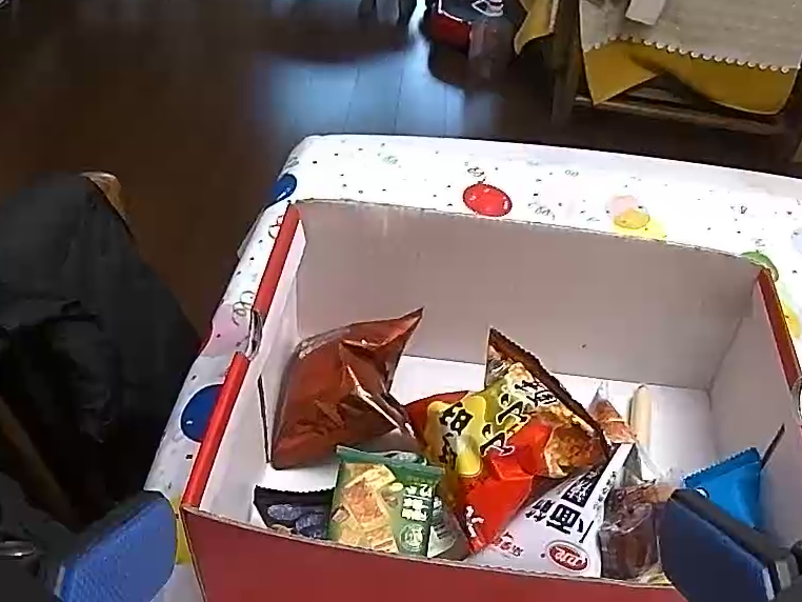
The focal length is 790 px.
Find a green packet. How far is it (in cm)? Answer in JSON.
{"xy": [388, 509], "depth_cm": 35.8}
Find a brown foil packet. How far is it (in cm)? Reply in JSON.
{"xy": [336, 400], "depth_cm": 40.5}
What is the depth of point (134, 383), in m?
0.606
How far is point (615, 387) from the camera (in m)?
0.492
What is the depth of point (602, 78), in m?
2.103
